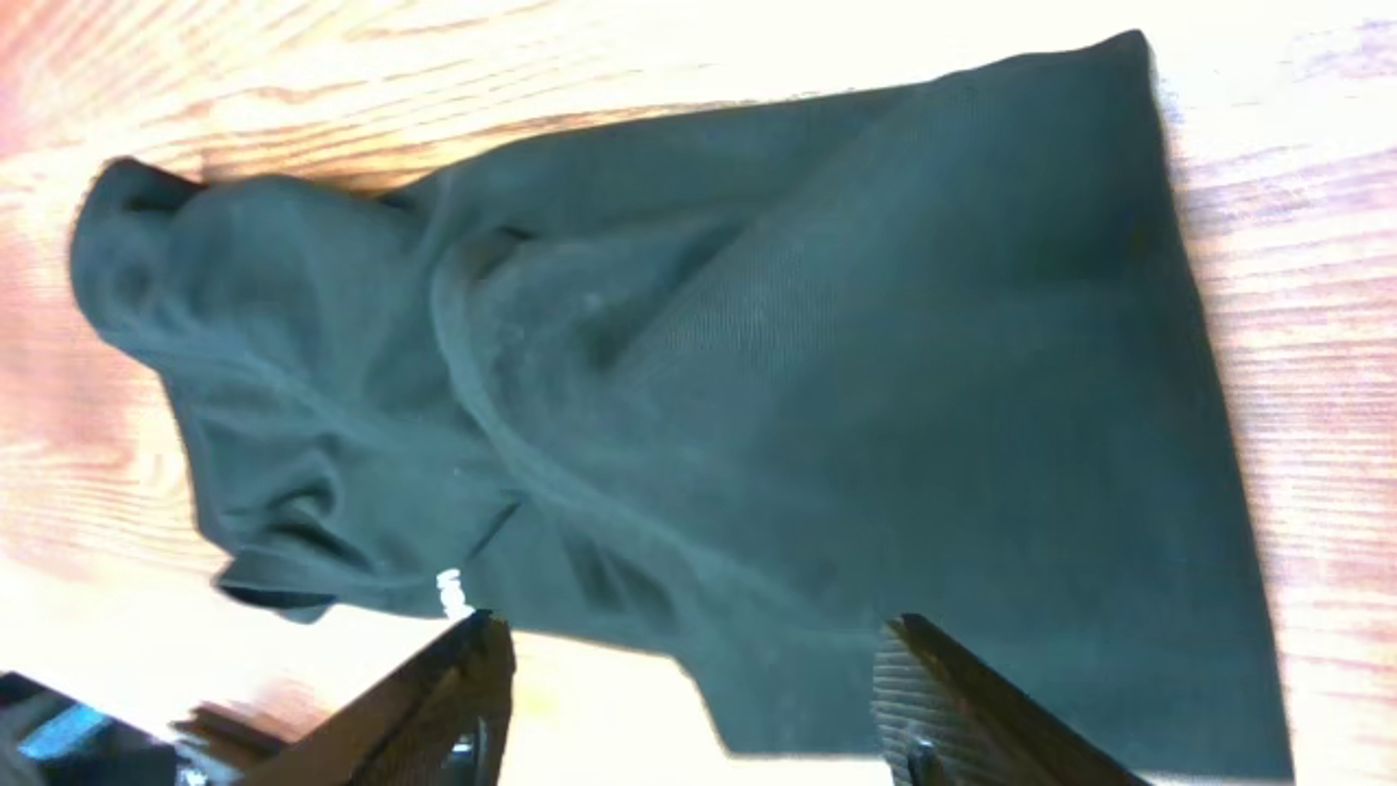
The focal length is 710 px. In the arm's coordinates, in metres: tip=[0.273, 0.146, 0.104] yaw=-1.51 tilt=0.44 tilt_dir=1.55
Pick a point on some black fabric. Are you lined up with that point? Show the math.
Black fabric: pixel (745, 372)
Spot straight below the gripper: (856, 405)
Error right in the image ≈ -0.026 m
Error up in the image ≈ 0.008 m
Image right, in the arm's axes = (cos(yaw), sin(yaw)) = (cos(-1.51), sin(-1.51)) = (0.061, -0.998)
Image up, in the arm's axes = (-sin(yaw), cos(yaw)) = (0.998, 0.061)
Move = error right × image right + error up × image up = -0.026 × (0.061, -0.998) + 0.008 × (0.998, 0.061) = (0.006, 0.026) m
New position = tip + move = (0.273, 0.146) + (0.006, 0.026) = (0.279, 0.172) m
Length of the move = √(0.006² + 0.026²) = 0.027 m
Lined up (within 0.02 m)? 0.027 ≥ 0.02, so no
